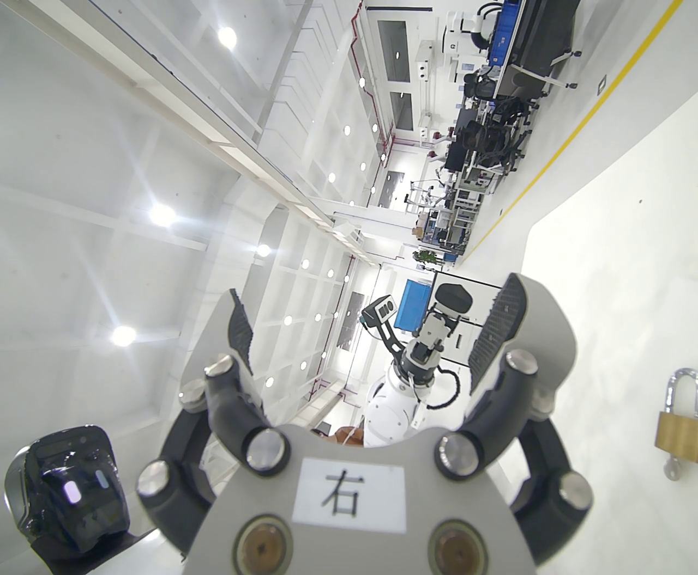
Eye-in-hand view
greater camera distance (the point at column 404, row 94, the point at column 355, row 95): point at column 404, row 94
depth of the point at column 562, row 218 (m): 0.55
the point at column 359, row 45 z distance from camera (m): 5.27
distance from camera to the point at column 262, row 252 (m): 4.67
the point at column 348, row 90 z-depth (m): 5.42
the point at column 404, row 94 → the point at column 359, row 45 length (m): 1.70
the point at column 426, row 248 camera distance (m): 6.19
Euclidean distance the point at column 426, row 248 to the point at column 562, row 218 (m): 5.78
